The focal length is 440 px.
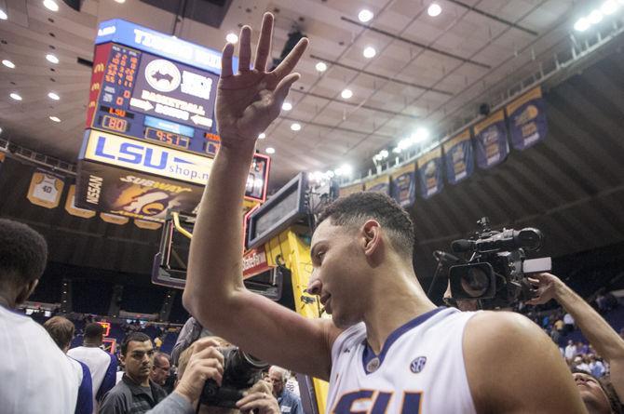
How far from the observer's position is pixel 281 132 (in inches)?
541

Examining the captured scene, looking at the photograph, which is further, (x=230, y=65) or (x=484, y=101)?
(x=484, y=101)

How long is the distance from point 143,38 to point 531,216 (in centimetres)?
1350

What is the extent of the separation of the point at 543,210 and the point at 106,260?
749 inches

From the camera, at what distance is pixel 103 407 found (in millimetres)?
3488

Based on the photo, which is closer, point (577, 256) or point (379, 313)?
point (379, 313)

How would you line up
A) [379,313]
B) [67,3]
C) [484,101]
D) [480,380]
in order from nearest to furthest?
[480,380] < [379,313] < [67,3] < [484,101]

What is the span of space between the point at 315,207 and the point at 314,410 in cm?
140

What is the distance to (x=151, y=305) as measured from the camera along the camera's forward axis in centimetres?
2212

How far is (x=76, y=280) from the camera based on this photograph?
2072 centimetres

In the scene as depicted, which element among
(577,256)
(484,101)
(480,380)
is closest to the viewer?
(480,380)

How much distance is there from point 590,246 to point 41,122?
18.6 metres

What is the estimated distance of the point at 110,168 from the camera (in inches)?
221

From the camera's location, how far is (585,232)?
14602 mm

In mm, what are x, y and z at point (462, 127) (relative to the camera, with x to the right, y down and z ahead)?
(4283, -2254, 12438)

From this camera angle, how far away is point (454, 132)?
1325 centimetres

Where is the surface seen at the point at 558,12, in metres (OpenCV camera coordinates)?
(5.22, -4.12, 9.25)

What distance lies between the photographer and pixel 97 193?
6.34 m

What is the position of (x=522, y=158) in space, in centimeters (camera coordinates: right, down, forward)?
(666, -153, 1384)

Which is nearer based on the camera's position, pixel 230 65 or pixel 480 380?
pixel 480 380

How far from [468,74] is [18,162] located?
54.1 feet

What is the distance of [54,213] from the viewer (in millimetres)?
19422

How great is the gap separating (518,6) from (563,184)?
7134 millimetres
